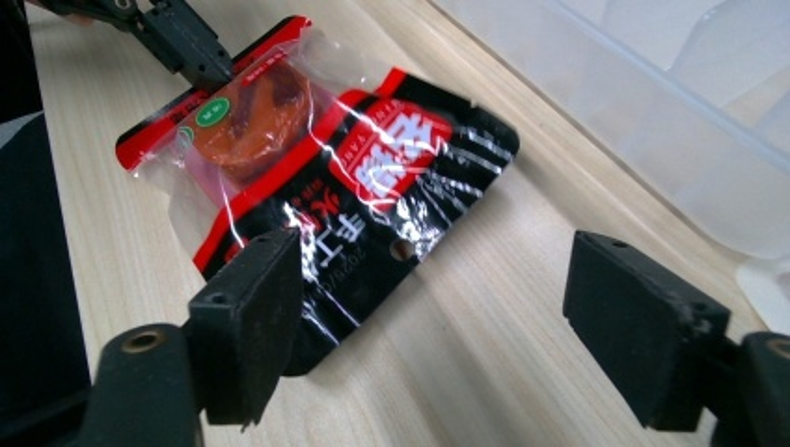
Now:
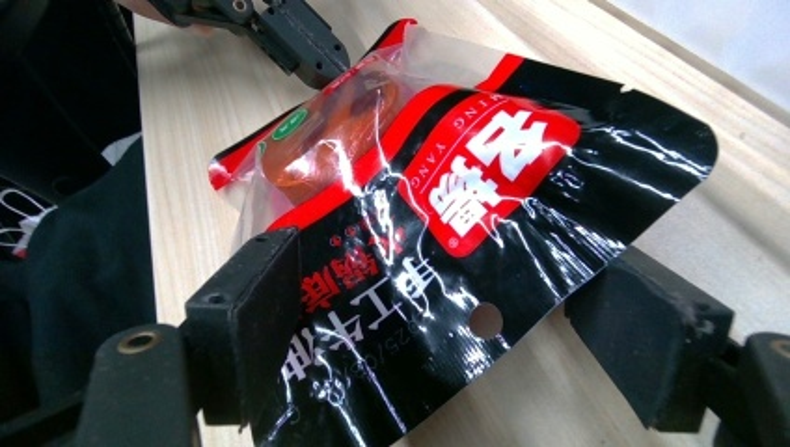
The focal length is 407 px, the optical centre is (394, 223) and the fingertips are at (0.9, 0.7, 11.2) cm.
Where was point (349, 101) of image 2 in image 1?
[269, 93]
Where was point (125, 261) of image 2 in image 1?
[21, 241]
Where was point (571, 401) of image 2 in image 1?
[428, 303]
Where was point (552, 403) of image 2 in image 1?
[417, 306]
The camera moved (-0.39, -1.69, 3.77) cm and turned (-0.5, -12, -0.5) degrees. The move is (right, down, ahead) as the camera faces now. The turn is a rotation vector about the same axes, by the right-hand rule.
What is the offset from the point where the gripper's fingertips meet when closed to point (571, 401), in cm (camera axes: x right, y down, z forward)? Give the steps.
Same point in image 1: (428, 303)
Lens distortion: small
Without the rotation = (428, 303) rotated by (0.5, 12, 0.5) degrees = (516, 303)
Shift in y = 303 - 401 = -98 px
Pixels from centre = 303 - 223 = 80 px
Depth = (focal length × move down - pixels from centre × move ahead) / shift = (407 × (-1.69) - 80 × 3.77) / (-98) = (-687.83 - 301.6) / (-98) = -989.43 / (-98) = 10.1 cm
Right of the camera = (x - centre x) × depth / focal length = (571 - 394) × 10.1 / 407 = 4.4 cm
Down from the camera = (y - centre y) × depth / focal length = (401 - 223) × 10.1 / 407 = 4.4 cm
From the fingertips = (right, down, depth) - fingertips = (4.4, 4.4, 10.1) - (0.9, 0.7, 11.2) = (3.5, 3.7, -1.1) cm
Would closing now pinch that exact spot? no
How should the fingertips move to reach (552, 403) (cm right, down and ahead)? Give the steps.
Same point in image 1: (417, 306)
Lens distortion: small
Without the rotation = (417, 306) rotated by (0.5, 12, 0.5) degrees = (504, 306)
Shift in y = 306 - 403 = -97 px
Pixels from centre = 306 - 223 = 83 px
Depth = (focal length × move down - pixels from centre × move ahead) / shift = (407 × (-1.69) - 83 × 3.77) / (-97) = (-687.83 - 312.91) / (-97) = -1000.74 / (-97) = 10.3 cm
Right of the camera = (x - centre x) × depth / focal length = (552 - 394) × 10.3 / 407 = 4.0 cm
Down from the camera = (y - centre y) × depth / focal length = (403 - 223) × 10.3 / 407 = 4.6 cm
From the fingertips = (right, down, depth) - fingertips = (4.0, 4.6, 10.3) - (0.9, 0.7, 11.2) = (3.1, 3.9, -0.9) cm
Would closing now pinch that exact spot? no
